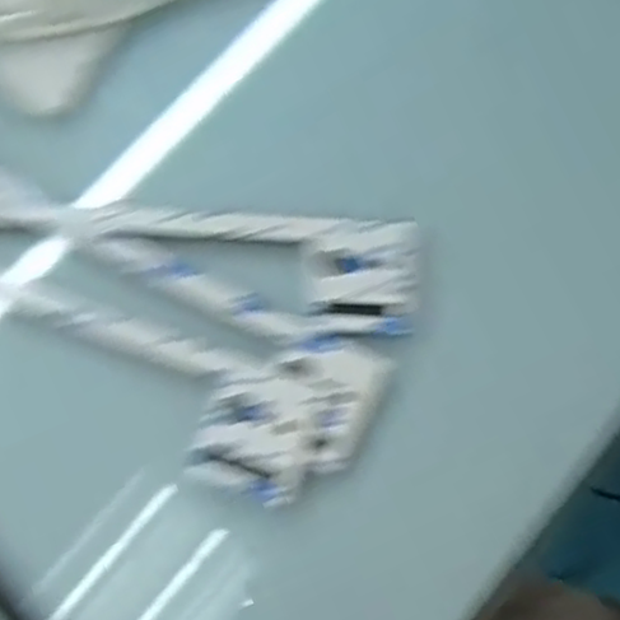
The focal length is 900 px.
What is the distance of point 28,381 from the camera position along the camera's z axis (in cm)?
31.8

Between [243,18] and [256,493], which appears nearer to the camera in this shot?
[256,493]

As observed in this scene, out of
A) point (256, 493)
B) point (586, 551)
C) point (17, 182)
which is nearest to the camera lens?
point (256, 493)

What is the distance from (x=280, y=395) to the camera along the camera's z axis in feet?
1.051

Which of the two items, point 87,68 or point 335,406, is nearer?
point 335,406

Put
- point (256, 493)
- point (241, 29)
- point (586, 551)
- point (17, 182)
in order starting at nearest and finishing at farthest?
point (256, 493), point (17, 182), point (241, 29), point (586, 551)

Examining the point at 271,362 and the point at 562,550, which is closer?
the point at 271,362

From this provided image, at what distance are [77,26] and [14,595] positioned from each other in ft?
0.743

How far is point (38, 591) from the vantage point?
0.293 meters

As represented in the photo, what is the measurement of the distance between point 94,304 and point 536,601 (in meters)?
0.278

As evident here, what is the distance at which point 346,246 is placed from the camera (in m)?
0.342

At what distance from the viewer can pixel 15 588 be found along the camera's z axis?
0.963 feet

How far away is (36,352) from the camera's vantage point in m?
0.322

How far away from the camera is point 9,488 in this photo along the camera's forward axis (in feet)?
0.999

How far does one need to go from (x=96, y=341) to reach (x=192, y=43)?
5.46 inches

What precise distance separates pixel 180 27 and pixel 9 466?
19.6 centimetres

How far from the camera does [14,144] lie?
35.1cm

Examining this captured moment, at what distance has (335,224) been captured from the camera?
347mm

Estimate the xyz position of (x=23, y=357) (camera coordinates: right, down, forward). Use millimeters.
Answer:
(-105, 17, 321)

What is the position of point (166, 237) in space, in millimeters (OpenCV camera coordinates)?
(-55, -28, 340)

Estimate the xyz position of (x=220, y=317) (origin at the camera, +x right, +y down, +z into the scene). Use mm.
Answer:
(-33, 3, 330)

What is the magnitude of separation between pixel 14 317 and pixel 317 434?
12.0cm
